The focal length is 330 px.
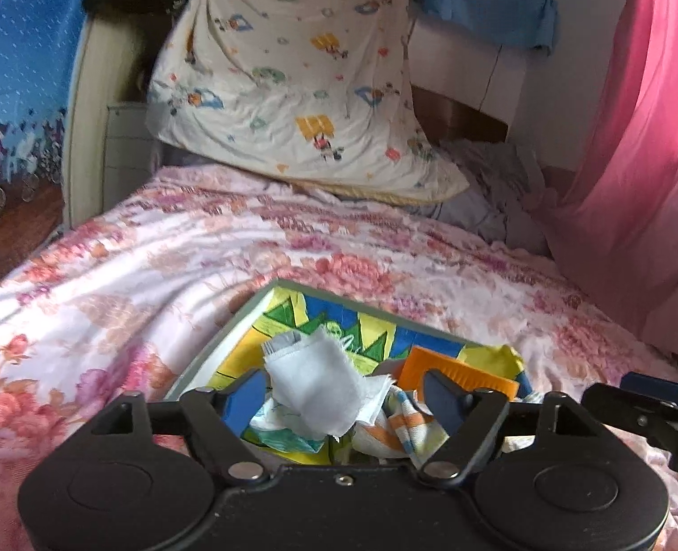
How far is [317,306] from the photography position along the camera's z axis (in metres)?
0.455

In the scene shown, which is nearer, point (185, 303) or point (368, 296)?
point (185, 303)

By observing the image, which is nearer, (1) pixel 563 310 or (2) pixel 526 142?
(1) pixel 563 310

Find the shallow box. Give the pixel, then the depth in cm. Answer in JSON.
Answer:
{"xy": [234, 330], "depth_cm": 36.5}

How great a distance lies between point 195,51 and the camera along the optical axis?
0.917 metres

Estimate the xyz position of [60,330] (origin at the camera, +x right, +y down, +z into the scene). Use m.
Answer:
(-0.331, 0.059, 0.288)

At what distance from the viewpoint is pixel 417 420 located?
22.4 centimetres

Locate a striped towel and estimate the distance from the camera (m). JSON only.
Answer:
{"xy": [394, 428], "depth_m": 0.229}

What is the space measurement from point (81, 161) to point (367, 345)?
1368mm

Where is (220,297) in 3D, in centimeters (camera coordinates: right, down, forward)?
(-16.3, 2.8, 43.6)

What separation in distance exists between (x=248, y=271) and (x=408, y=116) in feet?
3.047

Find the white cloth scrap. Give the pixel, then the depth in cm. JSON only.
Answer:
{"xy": [316, 388], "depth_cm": 23.5}

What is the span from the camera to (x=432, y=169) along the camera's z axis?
1.011 meters

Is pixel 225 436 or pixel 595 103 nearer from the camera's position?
pixel 225 436

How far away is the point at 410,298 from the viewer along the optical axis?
22.83 inches

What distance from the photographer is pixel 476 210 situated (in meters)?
1.022

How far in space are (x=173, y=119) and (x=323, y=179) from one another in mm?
511

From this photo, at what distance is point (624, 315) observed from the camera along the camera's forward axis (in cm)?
73.2

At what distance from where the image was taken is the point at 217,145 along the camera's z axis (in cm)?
88.5

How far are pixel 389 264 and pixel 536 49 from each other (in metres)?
1.778
